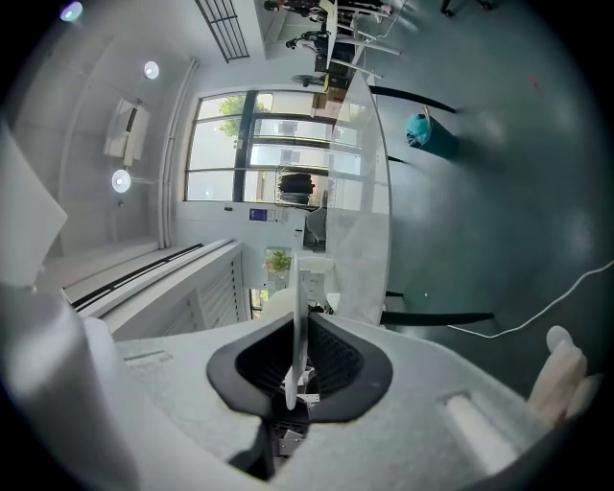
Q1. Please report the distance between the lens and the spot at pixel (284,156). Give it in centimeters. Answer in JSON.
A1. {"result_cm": 359.6}

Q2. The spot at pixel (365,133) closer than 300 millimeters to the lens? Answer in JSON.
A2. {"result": false}

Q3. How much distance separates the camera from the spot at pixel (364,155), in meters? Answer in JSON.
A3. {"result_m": 0.459}

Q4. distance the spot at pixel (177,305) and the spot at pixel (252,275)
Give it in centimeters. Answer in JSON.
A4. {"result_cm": 231.5}

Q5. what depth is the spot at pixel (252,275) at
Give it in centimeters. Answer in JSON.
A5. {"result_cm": 399.0}

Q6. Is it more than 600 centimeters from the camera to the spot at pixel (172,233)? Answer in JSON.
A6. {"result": false}

